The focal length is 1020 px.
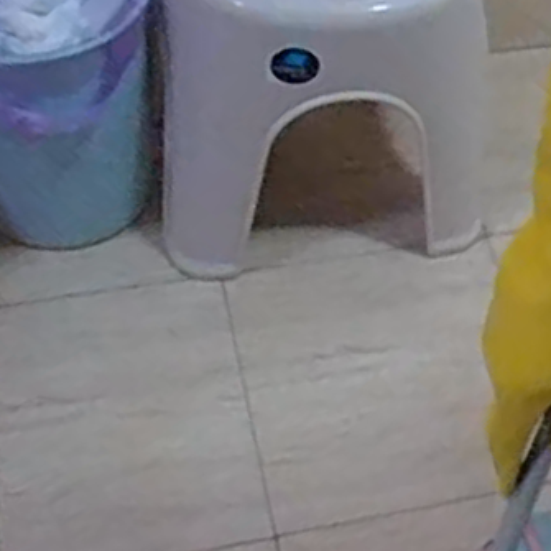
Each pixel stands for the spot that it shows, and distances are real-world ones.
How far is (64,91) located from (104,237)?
0.738 feet

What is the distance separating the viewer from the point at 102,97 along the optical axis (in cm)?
99.5

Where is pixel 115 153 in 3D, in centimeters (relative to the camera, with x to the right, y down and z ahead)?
(-16.5, -12.7, 107.5)

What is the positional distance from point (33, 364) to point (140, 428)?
0.461 feet

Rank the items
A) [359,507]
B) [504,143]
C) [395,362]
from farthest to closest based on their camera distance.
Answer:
1. [504,143]
2. [395,362]
3. [359,507]

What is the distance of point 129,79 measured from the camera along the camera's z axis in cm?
100.3

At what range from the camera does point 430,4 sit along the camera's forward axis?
94.0cm

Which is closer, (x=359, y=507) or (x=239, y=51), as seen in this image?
(x=359, y=507)

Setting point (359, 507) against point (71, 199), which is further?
point (71, 199)

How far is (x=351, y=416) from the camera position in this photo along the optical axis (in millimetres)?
997

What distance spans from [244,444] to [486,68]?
1.529ft

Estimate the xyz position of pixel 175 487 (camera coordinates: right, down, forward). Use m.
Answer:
(-0.093, 0.199, 0.965)

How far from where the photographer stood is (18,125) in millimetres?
993

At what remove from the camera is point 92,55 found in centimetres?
96.2

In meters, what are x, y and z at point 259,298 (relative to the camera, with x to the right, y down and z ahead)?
(-0.017, 0.025, 1.105)

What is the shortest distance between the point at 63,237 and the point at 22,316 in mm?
100

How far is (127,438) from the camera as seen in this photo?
1.001m

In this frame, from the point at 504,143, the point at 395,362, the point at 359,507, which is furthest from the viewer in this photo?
the point at 504,143

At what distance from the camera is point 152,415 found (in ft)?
3.324

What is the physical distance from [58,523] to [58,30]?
0.482 m

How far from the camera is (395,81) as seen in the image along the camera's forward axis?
950mm

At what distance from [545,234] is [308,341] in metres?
0.644

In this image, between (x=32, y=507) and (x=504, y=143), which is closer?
(x=32, y=507)
